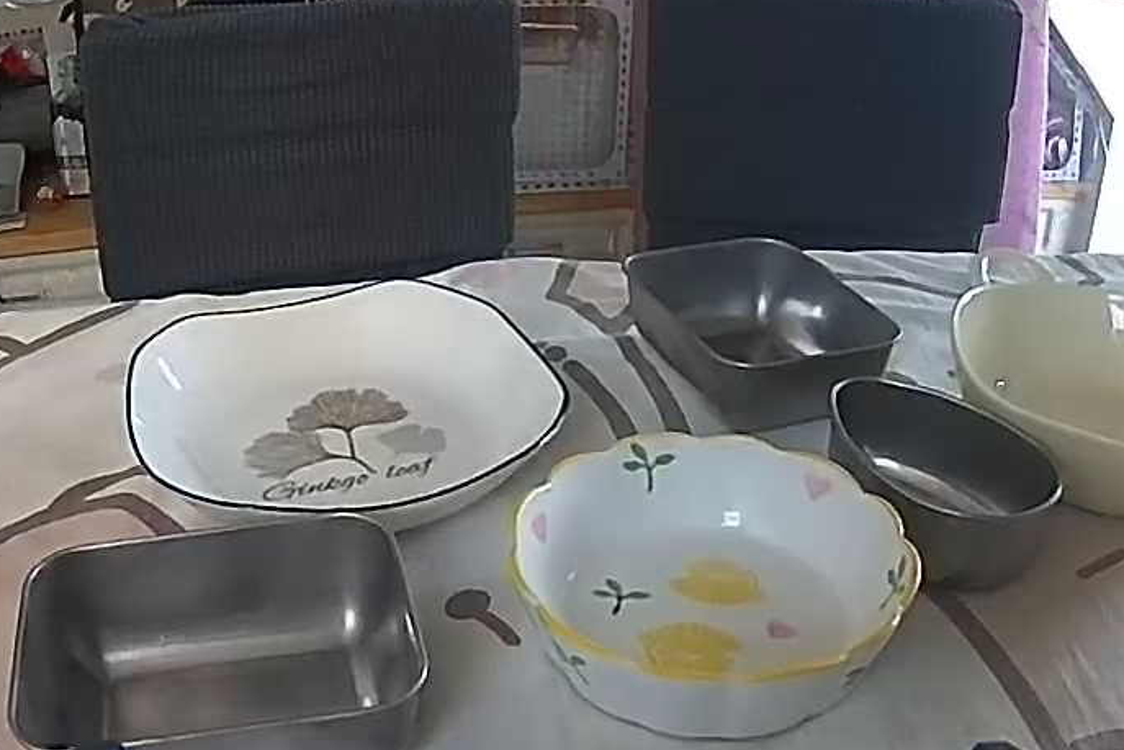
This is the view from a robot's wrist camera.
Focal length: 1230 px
1. In a vertically flipped version of this photo, is the plate near <391, 400> on the left or right?
Left.
2. If a curtain were drawn across the photo starting from the left edge, would the plate near <391, 400> be hidden before the centre is?
Yes.
